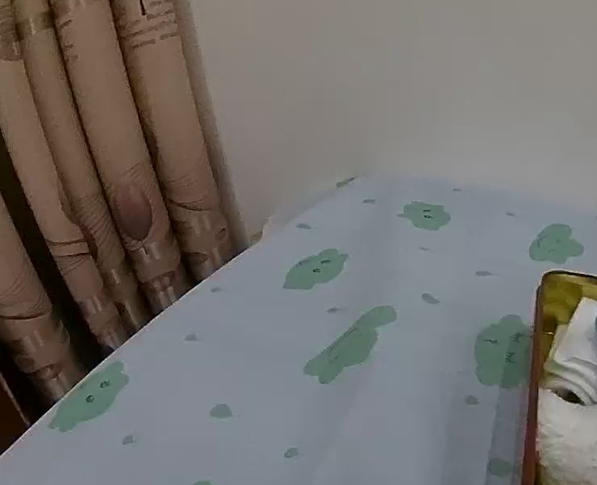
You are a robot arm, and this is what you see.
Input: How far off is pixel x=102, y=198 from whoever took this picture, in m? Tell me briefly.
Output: Depth: 0.652 m.
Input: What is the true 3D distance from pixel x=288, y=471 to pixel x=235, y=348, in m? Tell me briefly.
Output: About 0.115 m apart.
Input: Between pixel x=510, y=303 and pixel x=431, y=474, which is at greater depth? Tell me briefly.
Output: That's pixel x=510, y=303.
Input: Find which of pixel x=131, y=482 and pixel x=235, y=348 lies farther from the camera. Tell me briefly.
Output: The farther one is pixel x=235, y=348.
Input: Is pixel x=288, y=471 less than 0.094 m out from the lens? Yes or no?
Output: no
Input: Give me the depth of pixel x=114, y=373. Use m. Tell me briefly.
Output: About 0.326 m.
